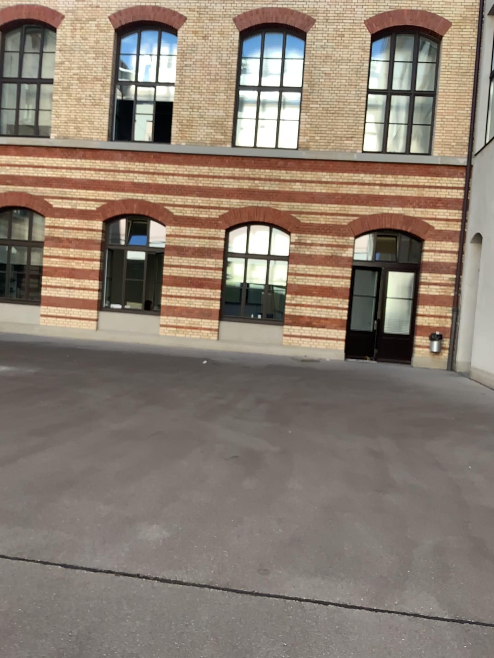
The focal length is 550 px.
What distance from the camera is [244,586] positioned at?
2.55 m

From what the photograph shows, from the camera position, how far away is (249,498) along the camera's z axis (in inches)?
147

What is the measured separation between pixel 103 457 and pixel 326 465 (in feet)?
6.05

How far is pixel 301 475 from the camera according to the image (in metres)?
4.33

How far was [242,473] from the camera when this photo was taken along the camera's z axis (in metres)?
4.28

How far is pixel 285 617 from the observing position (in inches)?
92.1

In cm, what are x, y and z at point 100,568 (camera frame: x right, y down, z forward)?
(-69, 113, 259)

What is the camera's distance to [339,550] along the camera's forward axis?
9.89 ft

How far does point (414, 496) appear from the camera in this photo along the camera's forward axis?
405 centimetres

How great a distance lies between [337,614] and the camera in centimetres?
238

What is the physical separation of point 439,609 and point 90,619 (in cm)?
152

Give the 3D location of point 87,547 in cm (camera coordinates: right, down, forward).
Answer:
(-81, 112, 280)

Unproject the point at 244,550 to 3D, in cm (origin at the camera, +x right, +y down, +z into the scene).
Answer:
(-2, 118, 293)

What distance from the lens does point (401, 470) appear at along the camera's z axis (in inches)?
184
